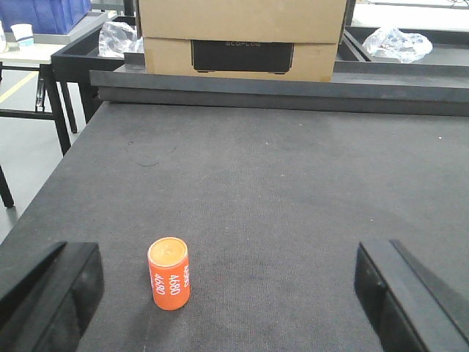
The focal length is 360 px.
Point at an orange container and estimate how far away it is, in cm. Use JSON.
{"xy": [168, 256], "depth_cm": 41.1}
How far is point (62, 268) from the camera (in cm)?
9.4
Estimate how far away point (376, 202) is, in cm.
63.0
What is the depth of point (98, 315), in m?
0.43
